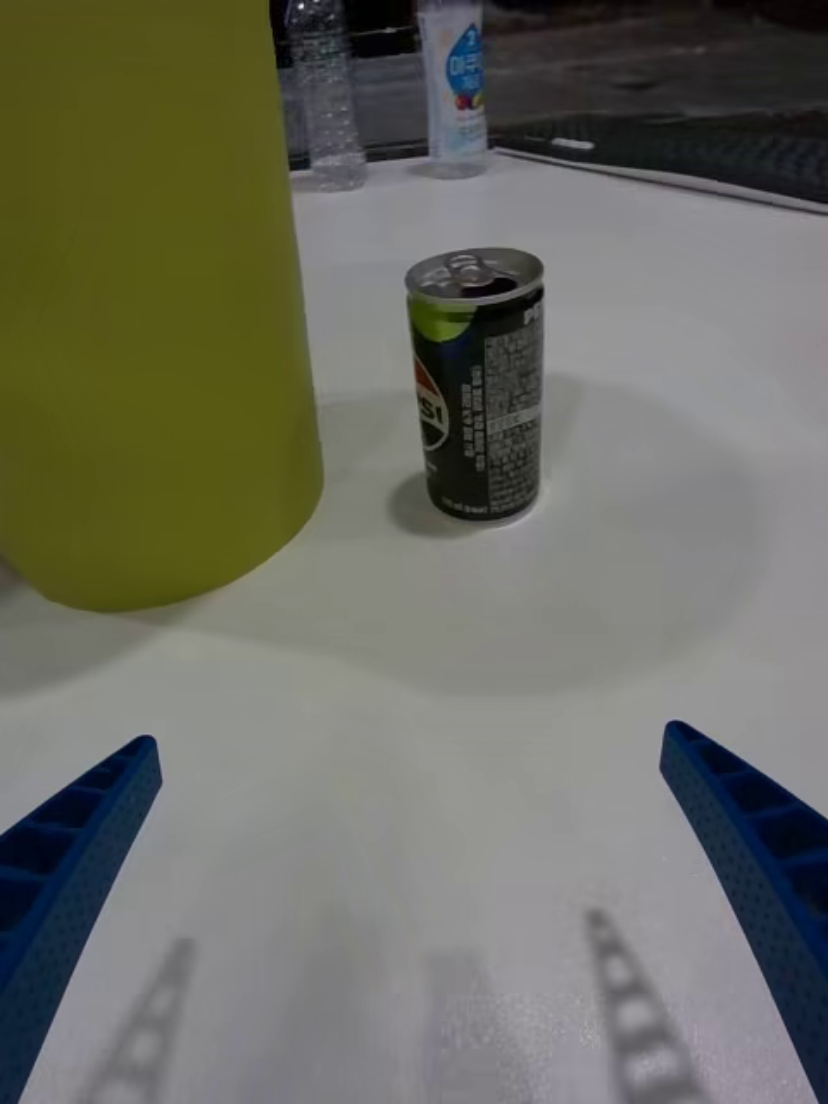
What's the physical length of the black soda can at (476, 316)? 111mm.
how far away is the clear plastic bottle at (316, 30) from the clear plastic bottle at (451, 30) 135mm.
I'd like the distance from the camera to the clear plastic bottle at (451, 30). 645mm.
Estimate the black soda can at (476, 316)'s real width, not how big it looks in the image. 50mm.
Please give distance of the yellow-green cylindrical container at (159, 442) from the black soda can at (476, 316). 122mm.
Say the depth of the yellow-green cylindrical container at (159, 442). 243mm.
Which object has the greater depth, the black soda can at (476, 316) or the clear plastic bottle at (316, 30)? The clear plastic bottle.
